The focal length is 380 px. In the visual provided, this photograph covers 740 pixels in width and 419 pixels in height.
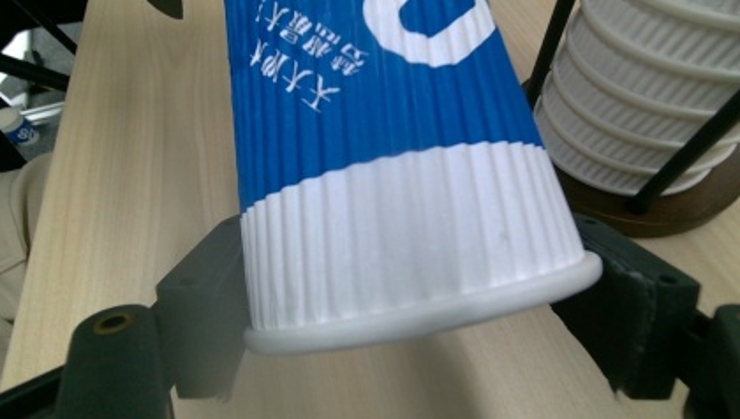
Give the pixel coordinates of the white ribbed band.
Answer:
(411, 236)

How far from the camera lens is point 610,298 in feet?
0.22

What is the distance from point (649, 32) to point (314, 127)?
0.406 feet

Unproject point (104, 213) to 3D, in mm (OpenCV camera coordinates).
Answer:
(-133, 2, 191)

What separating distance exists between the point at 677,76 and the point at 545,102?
0.182 ft

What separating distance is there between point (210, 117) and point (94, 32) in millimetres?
147

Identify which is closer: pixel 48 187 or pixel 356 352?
pixel 356 352

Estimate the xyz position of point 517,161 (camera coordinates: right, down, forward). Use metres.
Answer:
(0.019, -0.006, 0.049)

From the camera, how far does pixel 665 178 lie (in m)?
0.14

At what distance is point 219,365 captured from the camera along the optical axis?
0.202 feet

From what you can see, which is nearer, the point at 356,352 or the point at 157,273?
the point at 356,352

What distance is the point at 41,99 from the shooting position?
42.84 inches

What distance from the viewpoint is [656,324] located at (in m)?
0.06

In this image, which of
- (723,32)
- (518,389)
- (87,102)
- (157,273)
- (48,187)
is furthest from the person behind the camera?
(87,102)

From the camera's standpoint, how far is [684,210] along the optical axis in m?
0.16

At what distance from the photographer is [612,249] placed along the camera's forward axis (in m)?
0.07

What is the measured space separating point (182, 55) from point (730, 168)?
0.31m

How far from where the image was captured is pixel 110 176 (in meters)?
0.20
